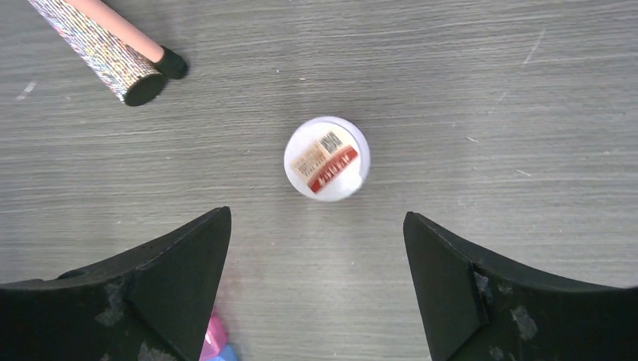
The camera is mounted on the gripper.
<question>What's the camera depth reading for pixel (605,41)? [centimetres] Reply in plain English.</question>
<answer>The camera is 23.8 cm from pixel (605,41).</answer>
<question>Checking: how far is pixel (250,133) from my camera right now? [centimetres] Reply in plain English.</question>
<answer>It's 27.5 cm away.</answer>
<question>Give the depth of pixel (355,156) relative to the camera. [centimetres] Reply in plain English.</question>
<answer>I'd estimate 16.3 cm.</answer>
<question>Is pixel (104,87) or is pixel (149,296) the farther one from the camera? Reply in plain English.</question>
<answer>Pixel (104,87).</answer>
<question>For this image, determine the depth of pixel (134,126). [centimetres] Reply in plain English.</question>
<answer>It's 28.7 cm away.</answer>
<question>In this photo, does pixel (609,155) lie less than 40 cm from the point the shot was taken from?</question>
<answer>yes</answer>
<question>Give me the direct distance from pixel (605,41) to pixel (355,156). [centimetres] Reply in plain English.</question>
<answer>22.5 cm or so.</answer>
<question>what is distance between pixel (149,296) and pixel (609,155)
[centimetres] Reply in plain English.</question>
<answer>Around 31.3 cm, point to point.</answer>
